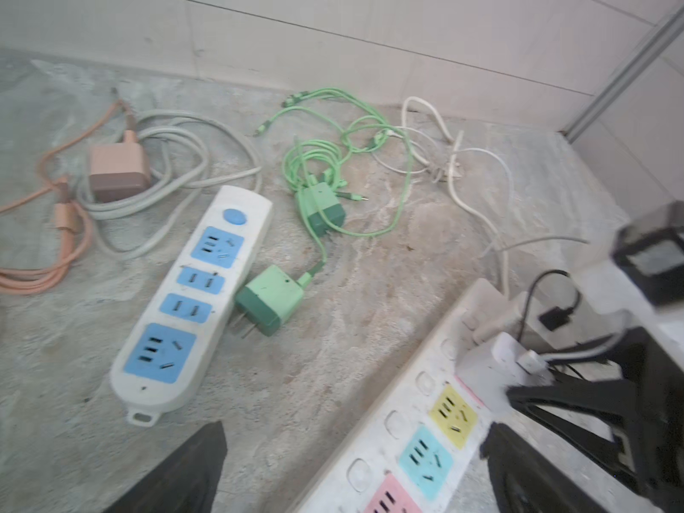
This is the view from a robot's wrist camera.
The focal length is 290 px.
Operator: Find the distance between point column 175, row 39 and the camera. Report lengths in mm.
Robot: 398 millimeters
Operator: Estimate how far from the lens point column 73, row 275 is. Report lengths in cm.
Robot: 23.9 centimeters
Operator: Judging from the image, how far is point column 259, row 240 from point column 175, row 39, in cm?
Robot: 31.2 centimeters
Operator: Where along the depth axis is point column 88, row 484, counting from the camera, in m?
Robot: 0.178 meters
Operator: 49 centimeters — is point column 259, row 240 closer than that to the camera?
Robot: yes
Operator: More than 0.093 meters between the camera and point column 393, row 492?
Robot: yes
